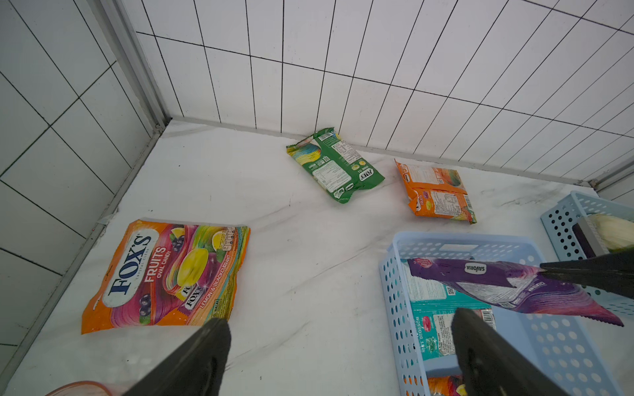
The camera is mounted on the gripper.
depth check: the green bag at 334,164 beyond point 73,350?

Yes.

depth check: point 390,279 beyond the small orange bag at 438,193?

No.

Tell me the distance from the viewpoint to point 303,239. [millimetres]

375 millimetres.

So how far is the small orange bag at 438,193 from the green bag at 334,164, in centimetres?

22 centimetres.

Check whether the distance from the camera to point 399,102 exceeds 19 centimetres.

Yes.

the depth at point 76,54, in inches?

12 inches.

